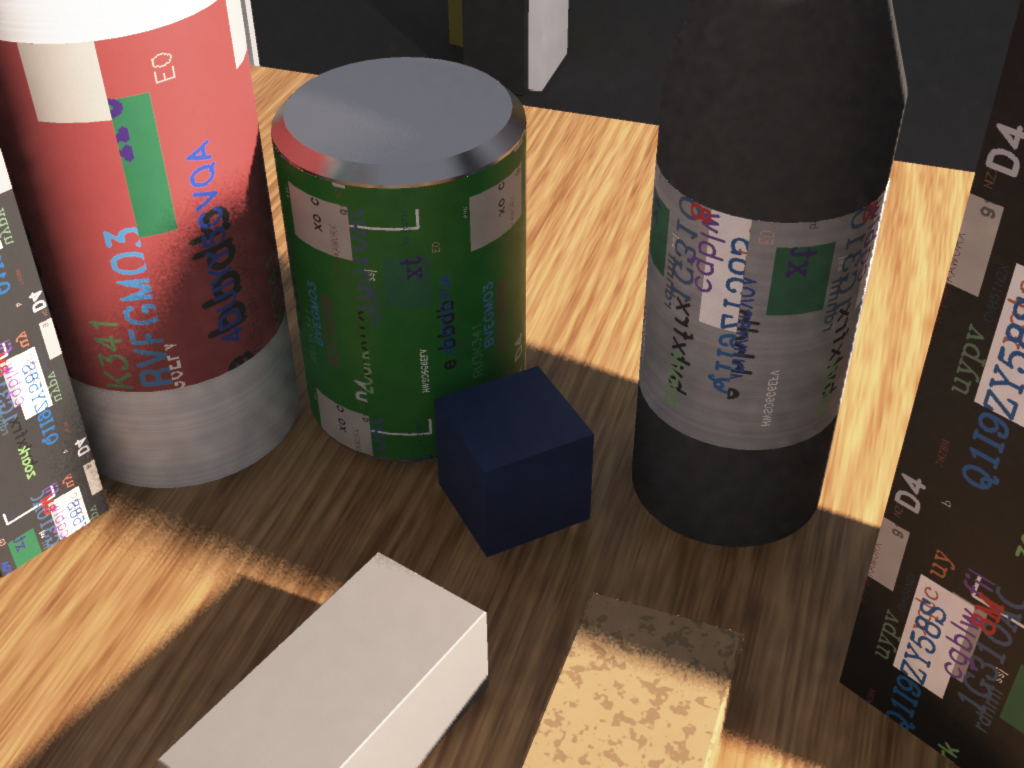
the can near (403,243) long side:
0.13 m
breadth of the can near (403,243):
0.07 m
